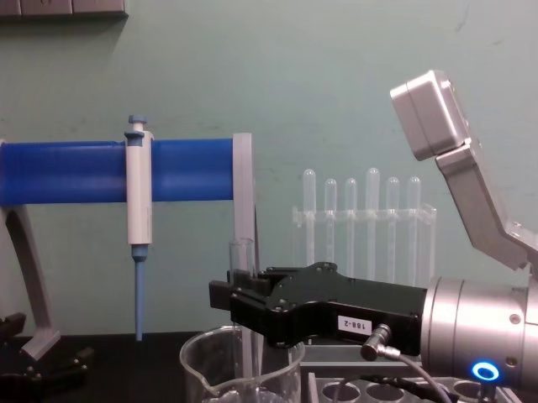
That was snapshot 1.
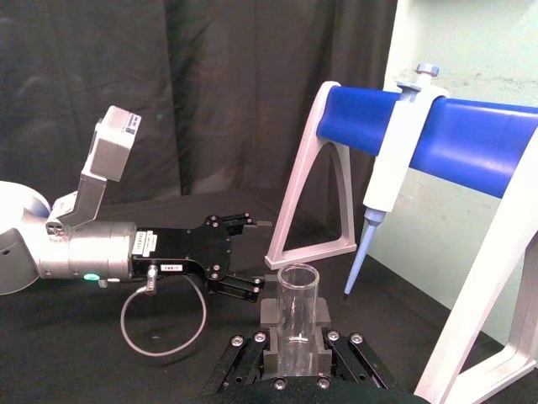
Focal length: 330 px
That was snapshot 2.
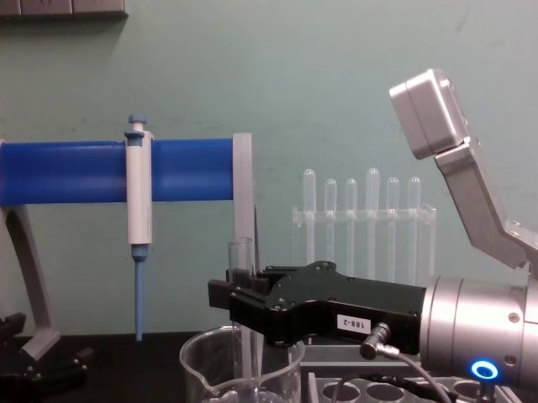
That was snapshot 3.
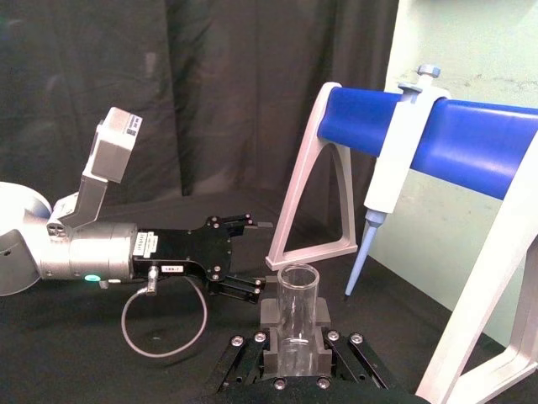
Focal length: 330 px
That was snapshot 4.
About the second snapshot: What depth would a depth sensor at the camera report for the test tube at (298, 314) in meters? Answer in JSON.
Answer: {"answer_m": 0.139}
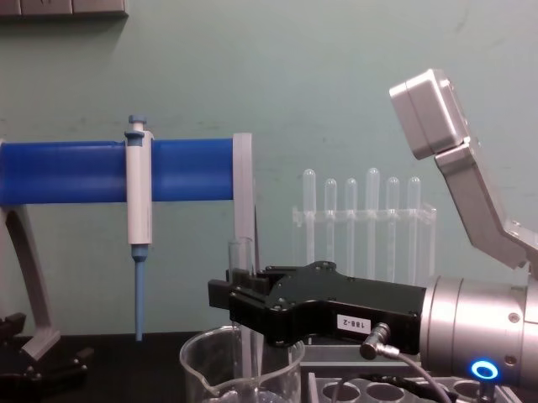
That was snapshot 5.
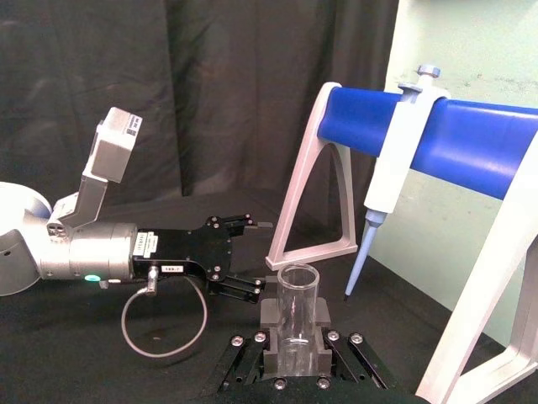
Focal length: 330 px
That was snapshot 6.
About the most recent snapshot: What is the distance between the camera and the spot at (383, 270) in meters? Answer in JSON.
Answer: {"answer_m": 0.522}
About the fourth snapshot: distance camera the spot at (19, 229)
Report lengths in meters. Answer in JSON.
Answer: {"answer_m": 0.282}
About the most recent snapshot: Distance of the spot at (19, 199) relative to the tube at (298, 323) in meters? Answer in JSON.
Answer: {"answer_m": 0.299}
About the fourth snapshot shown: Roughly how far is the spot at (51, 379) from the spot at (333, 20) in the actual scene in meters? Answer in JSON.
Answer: {"answer_m": 0.785}
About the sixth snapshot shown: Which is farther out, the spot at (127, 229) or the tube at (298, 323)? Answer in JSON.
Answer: {"answer": "spot at (127, 229)"}
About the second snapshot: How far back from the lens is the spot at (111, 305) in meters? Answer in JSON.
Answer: {"answer_m": 0.417}
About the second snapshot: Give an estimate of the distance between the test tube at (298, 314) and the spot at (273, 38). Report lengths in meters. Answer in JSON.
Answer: {"answer_m": 0.693}
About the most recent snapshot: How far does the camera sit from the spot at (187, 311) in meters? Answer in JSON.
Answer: {"answer_m": 0.414}
